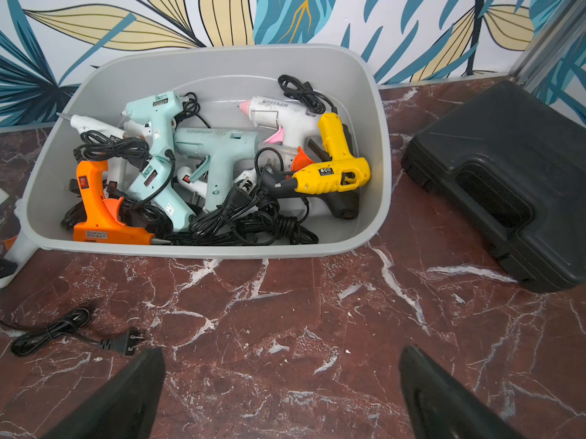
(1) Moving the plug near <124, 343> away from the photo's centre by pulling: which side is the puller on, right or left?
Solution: Left
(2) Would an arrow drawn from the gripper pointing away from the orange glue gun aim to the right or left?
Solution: Right
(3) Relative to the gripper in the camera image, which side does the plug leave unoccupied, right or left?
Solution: Right
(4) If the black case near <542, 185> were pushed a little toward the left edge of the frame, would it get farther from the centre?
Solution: No
